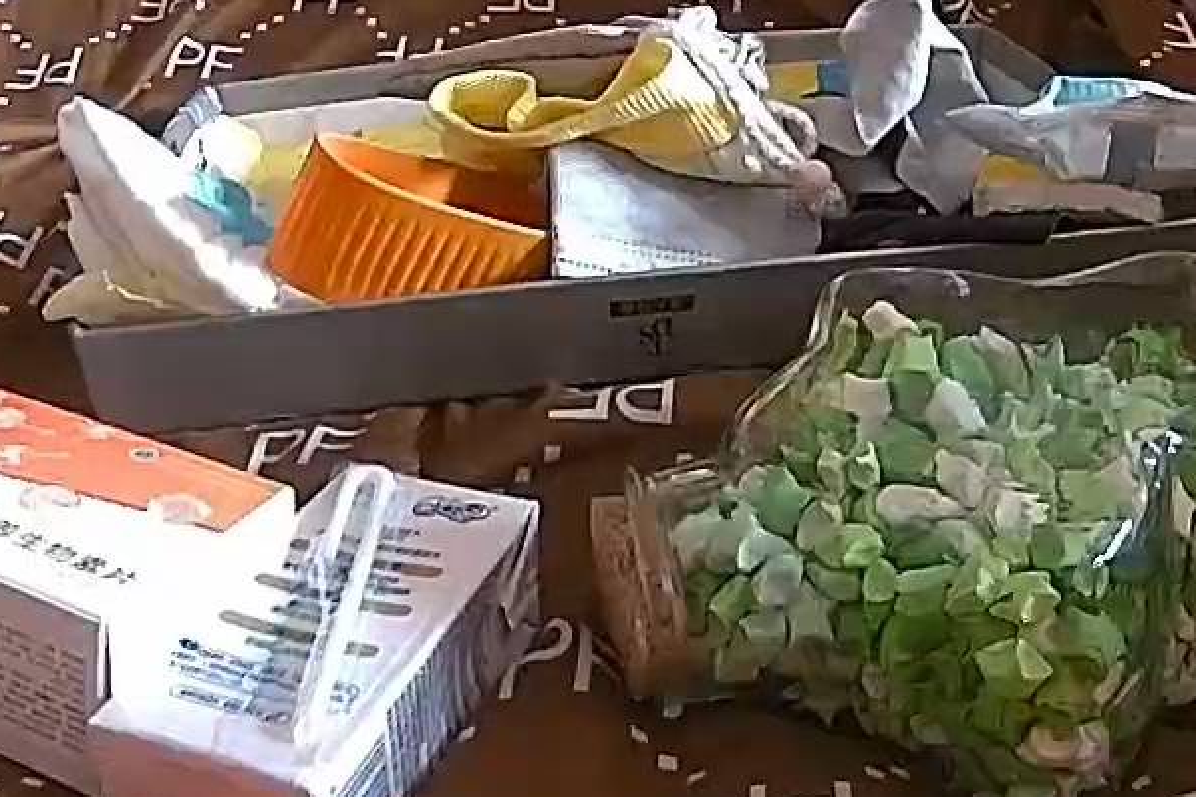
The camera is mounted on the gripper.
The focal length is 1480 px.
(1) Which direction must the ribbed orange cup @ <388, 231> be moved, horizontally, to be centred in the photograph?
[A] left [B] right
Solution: B
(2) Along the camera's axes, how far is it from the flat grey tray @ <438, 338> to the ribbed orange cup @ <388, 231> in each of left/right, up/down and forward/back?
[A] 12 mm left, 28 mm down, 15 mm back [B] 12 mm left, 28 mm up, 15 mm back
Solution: B
